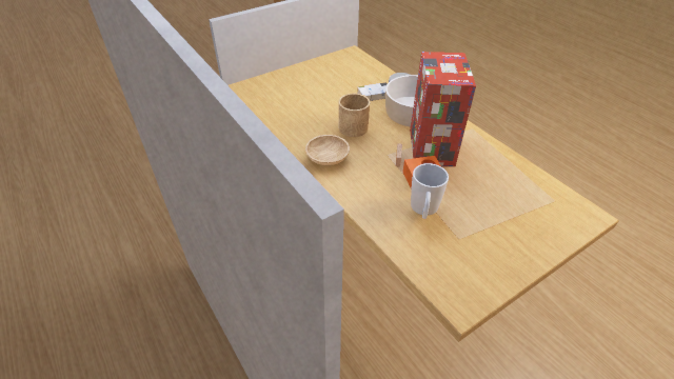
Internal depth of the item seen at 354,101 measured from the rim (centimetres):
9
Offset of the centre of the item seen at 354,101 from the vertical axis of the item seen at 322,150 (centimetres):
15
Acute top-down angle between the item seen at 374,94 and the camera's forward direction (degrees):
73
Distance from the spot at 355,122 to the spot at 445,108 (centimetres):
27
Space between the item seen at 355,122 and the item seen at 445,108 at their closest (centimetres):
12
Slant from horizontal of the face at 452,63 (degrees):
0
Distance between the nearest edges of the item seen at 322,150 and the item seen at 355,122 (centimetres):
5
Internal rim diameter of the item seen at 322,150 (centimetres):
11
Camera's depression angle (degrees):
44
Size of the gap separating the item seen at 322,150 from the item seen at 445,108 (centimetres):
17
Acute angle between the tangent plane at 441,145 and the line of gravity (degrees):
0
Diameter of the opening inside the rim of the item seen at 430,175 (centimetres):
7
